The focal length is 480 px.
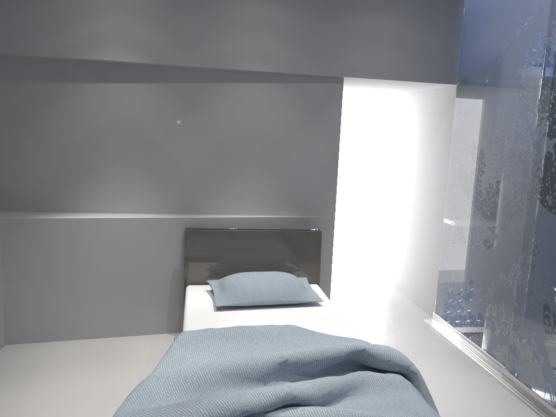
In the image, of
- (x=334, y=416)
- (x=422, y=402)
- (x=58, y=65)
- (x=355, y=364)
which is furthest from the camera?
(x=58, y=65)

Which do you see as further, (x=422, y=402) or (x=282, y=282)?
(x=282, y=282)

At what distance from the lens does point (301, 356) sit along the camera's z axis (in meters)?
2.14

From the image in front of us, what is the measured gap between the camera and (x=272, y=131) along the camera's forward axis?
3.72 m

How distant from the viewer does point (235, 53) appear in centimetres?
353

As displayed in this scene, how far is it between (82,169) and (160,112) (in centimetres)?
71

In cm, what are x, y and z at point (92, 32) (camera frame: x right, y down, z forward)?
(-128, -121, 332)

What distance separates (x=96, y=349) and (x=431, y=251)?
2.86 metres

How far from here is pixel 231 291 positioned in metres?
3.12

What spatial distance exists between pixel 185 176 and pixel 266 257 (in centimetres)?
87

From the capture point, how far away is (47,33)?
10.7 ft

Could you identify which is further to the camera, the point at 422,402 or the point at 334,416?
the point at 422,402

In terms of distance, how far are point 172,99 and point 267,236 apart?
1.24m

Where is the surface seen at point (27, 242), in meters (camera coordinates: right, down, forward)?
(-1.72, 0.23, 3.31)

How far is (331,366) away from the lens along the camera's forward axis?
2.22 m

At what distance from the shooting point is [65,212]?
3.56 meters

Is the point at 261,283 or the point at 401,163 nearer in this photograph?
the point at 261,283

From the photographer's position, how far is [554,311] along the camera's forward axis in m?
2.75

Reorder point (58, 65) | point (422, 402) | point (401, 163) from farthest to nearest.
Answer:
point (401, 163)
point (58, 65)
point (422, 402)

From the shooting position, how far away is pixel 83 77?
344cm

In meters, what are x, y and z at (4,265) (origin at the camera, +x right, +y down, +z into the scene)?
(-1.87, 0.39, 3.29)

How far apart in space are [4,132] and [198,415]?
2723 millimetres

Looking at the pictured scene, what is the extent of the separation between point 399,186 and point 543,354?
2.43 meters
